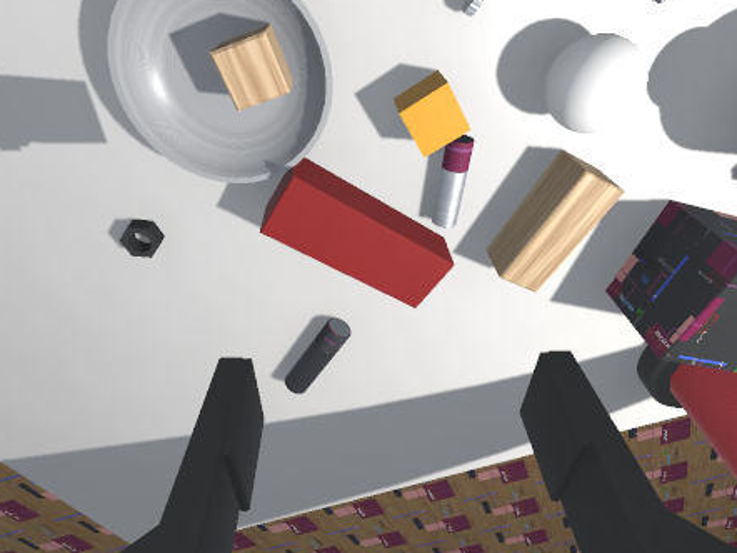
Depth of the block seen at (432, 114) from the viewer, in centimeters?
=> 21.4 centimeters.
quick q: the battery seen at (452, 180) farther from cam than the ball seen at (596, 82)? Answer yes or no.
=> Yes.
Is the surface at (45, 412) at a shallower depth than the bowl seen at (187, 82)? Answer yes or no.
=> No.
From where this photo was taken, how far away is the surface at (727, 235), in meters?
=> 0.248 meters.
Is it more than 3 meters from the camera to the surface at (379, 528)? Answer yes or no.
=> No.
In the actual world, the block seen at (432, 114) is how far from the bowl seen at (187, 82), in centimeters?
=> 11.7 centimeters.
